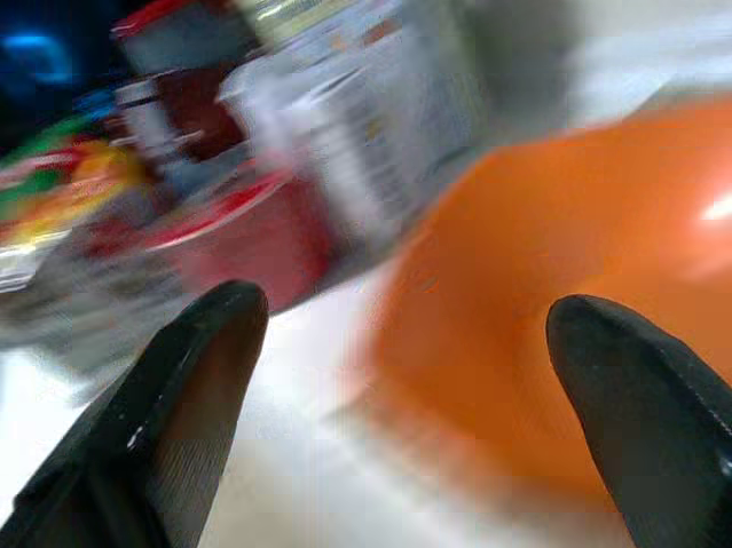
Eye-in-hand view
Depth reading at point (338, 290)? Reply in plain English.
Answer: Approximately 12.6 in.
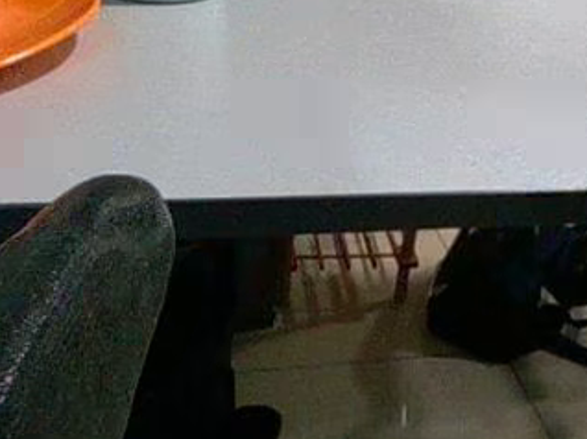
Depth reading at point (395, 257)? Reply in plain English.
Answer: Approximately 56.5 in.
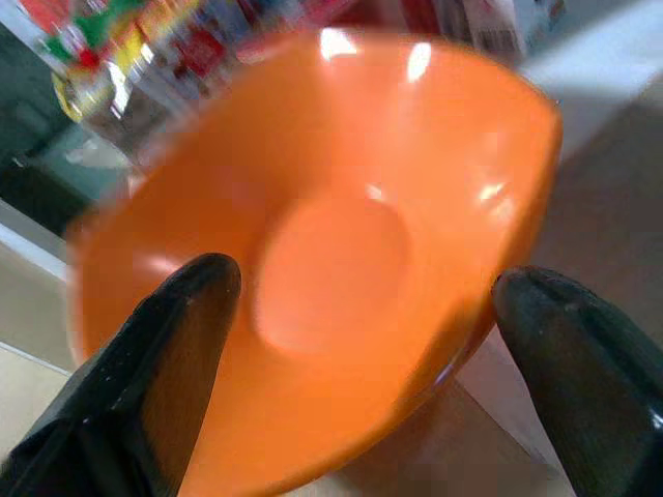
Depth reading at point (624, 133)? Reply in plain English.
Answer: Approximately 6.4 in.
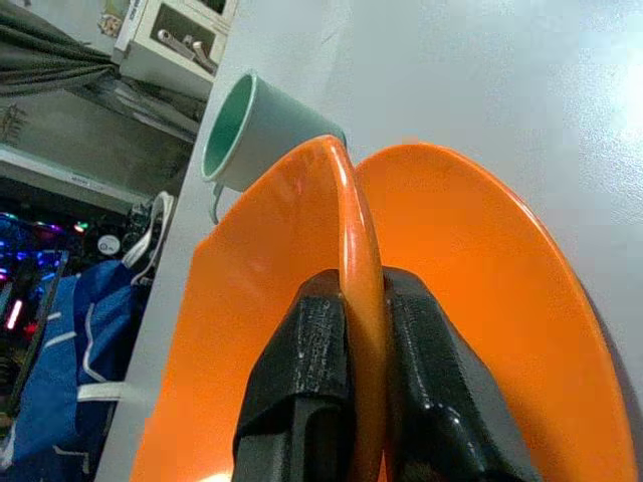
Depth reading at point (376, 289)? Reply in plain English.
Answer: Approximately 2.9 in.
